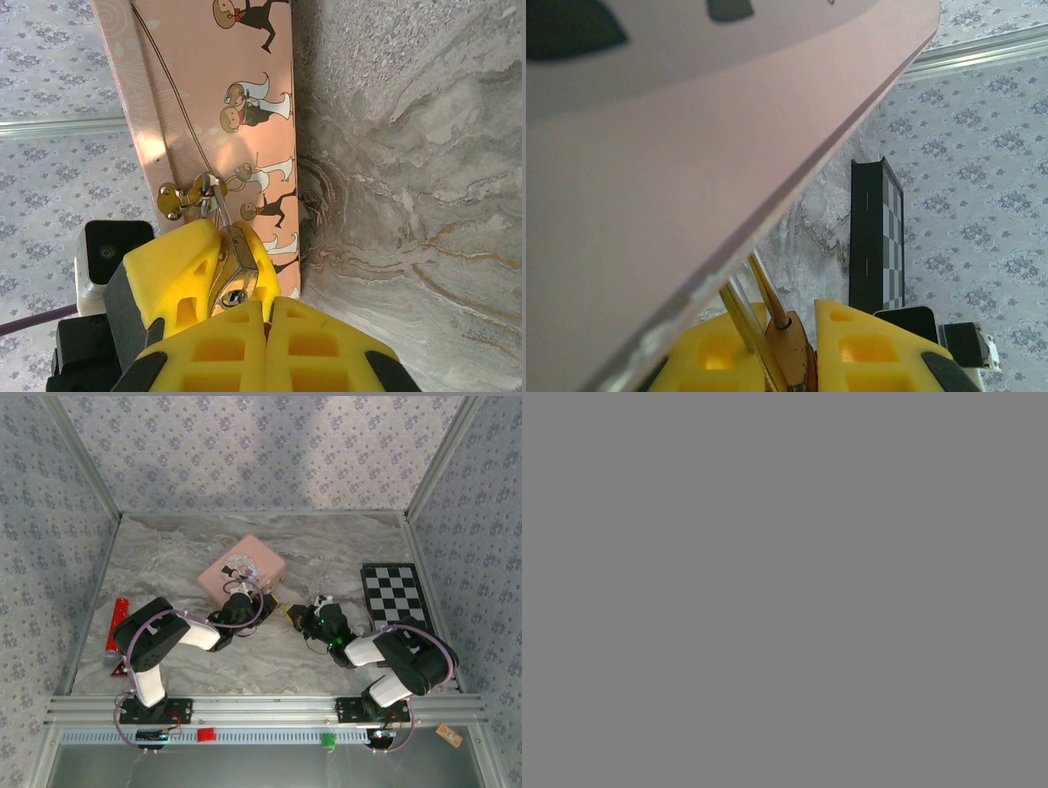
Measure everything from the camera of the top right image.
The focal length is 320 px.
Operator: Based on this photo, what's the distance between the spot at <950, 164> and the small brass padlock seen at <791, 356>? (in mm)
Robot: around 648 mm
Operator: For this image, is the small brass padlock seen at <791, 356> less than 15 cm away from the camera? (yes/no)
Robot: yes
